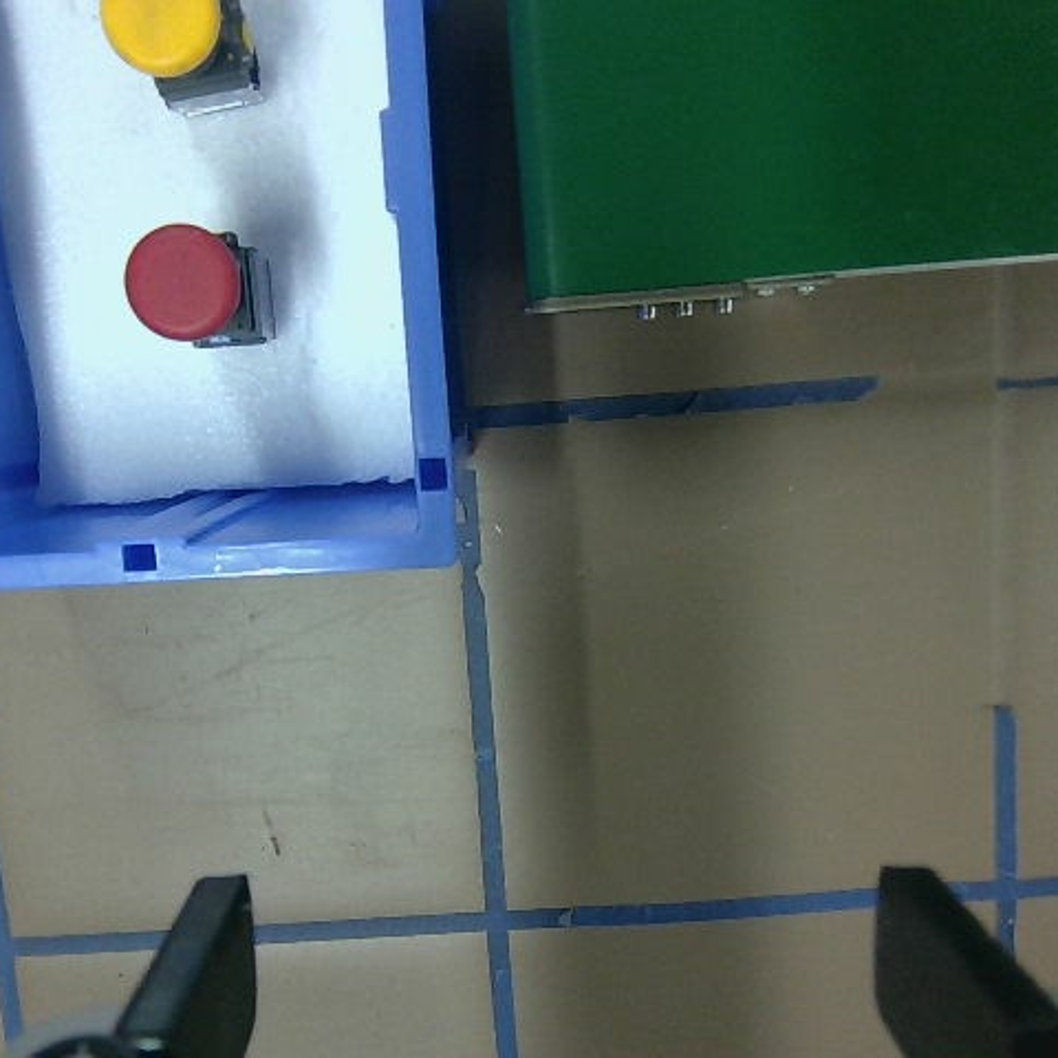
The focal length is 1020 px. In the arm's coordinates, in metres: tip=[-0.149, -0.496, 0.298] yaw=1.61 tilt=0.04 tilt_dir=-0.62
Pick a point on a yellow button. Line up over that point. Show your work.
Yellow button: at (166, 38)
Going straight down, the gripper lands at: (521, 571)
Error right in the image ≈ -0.118 m
Error up in the image ≈ 0.194 m
Image right, in the arm's axes = (cos(yaw), sin(yaw)) = (cos(1.61), sin(1.61)) = (-0.039, 0.999)
Image up, in the arm's axes = (-sin(yaw), cos(yaw)) = (-0.999, -0.039)
Move = error right × image right + error up × image up = -0.118 × (-0.039, 0.999) + 0.194 × (-0.999, -0.039) = (-0.189, -0.125) m
Target = tip + move = (-0.149, -0.496) + (-0.189, -0.125) = (-0.338, -0.621) m
Length of the move = √((-0.189)² + (-0.125)²) = 0.227 m
Lined up to begin with (within 0.02 m)? 0.227 ≥ 0.02, so no
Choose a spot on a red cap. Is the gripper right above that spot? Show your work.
Red cap: at (186, 274)
Going straight down, the gripper lands at: (521, 571)
Error right in the image ≈ -0.116 m
Error up in the image ≈ 0.120 m
Image right, in the arm's axes = (cos(yaw), sin(yaw)) = (cos(1.61), sin(1.61)) = (-0.039, 0.999)
Image up, in the arm's axes = (-sin(yaw), cos(yaw)) = (-0.999, -0.039)
Move = error right × image right + error up × image up = -0.116 × (-0.039, 0.999) + 0.120 × (-0.999, -0.039) = (-0.115, -0.121) m
Target = tip + move = (-0.149, -0.496) + (-0.115, -0.121) = (-0.264, -0.617) m
Length of the move = √((-0.115)² + (-0.121)²) = 0.167 m
Lined up (within 0.02 m)? 0.167 ≥ 0.02, so no
